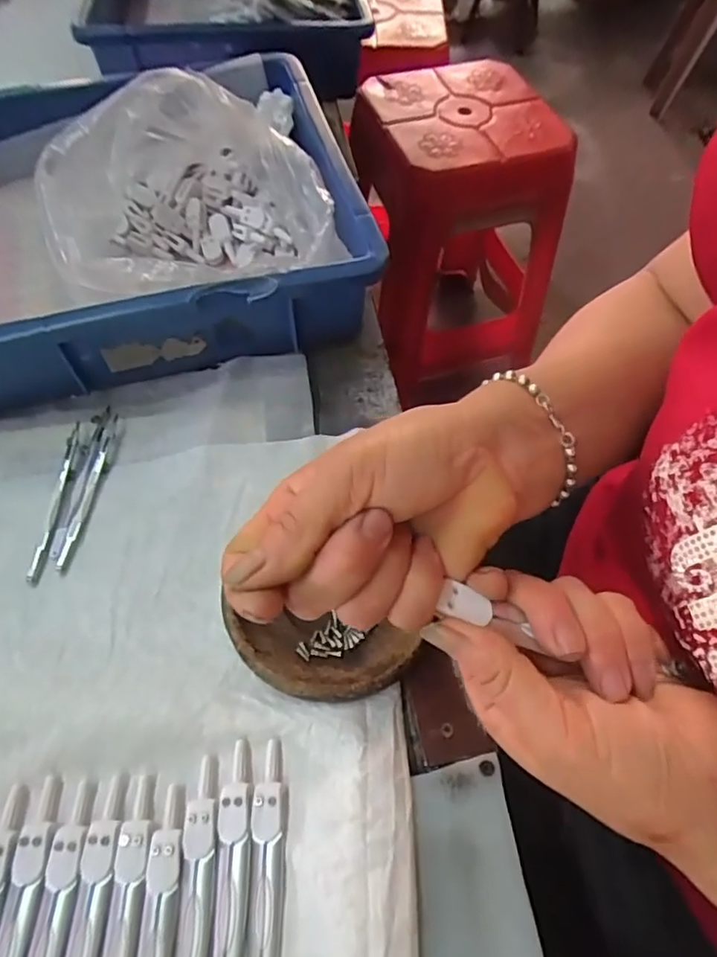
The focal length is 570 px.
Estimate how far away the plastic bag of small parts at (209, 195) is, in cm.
41.4
